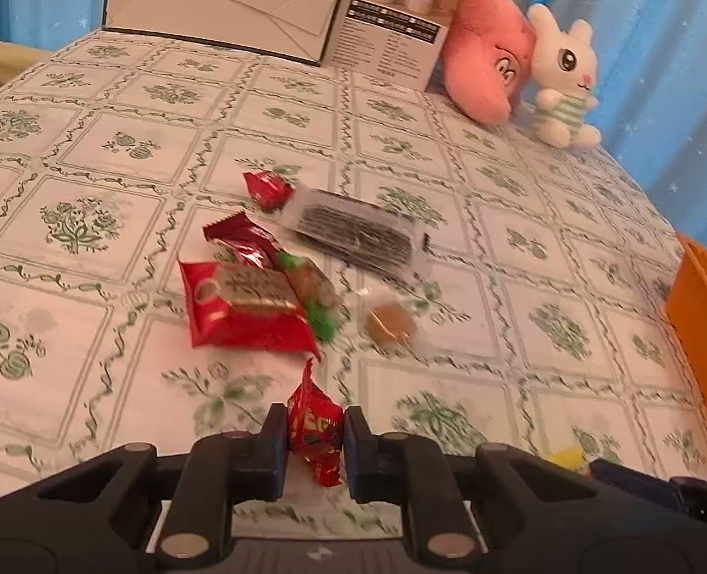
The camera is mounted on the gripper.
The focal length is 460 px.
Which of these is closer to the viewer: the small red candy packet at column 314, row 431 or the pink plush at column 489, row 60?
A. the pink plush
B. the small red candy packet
B
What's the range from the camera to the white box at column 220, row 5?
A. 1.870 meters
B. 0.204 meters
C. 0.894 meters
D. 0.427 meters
D
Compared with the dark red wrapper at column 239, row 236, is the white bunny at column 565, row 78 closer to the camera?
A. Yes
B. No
B
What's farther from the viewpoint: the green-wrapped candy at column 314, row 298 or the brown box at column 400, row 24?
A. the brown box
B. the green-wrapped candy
A
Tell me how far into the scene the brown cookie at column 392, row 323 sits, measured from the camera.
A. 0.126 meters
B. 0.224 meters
B
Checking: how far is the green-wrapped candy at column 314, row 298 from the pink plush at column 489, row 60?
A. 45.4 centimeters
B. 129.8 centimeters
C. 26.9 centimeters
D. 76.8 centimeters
A
